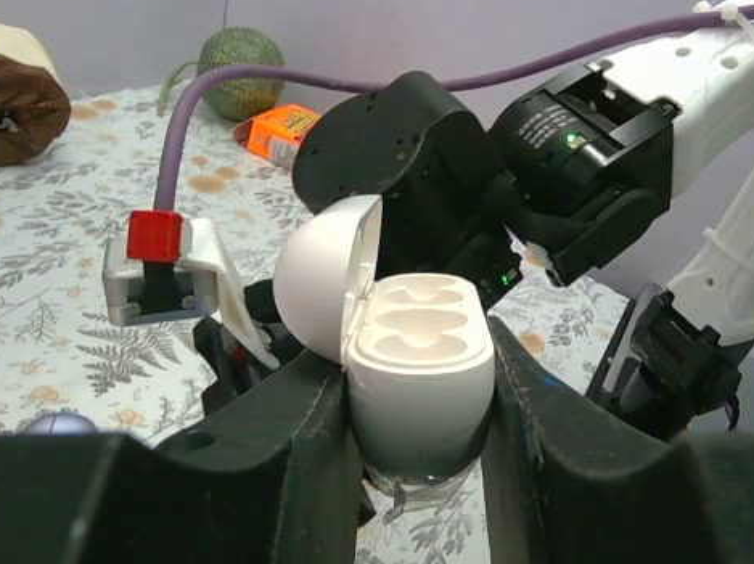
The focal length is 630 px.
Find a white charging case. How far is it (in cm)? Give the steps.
Pixel: (407, 336)
Endpoints: (325, 211), (470, 461)
Span in pixels = √((470 − 325)² + (461 − 211)²) = 289 px
True span ≈ 5.2 cm
Depth = focal length × true span ÷ span in pixels = 630 × 5.2 ÷ 289 = 11.3 cm
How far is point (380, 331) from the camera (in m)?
0.11
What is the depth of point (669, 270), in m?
0.82
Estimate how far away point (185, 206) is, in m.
0.67
